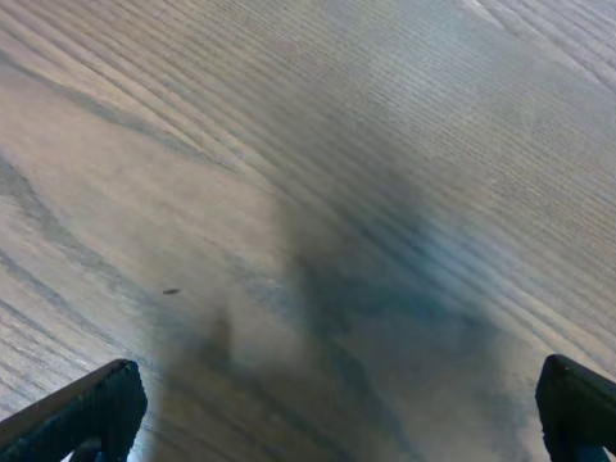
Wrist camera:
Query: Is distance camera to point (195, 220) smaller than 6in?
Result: No
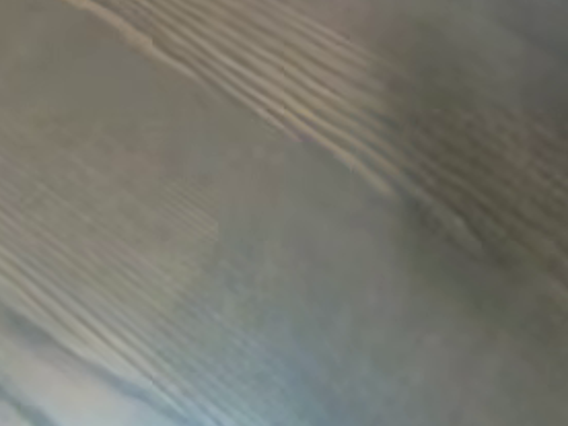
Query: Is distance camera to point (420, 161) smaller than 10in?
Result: No
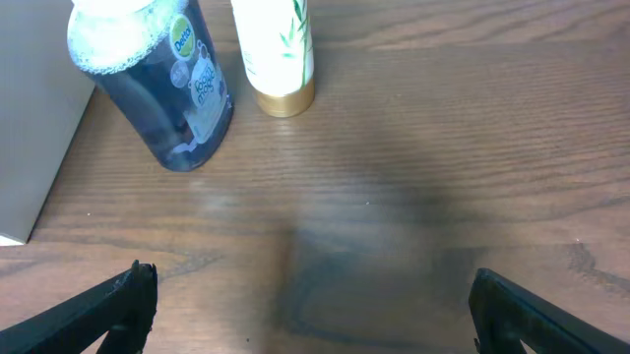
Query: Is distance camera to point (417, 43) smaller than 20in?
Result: Yes
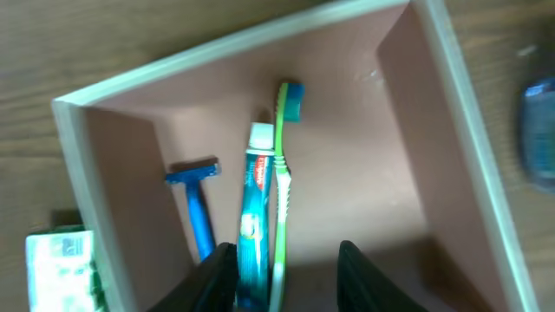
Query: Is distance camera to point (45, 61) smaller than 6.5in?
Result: No
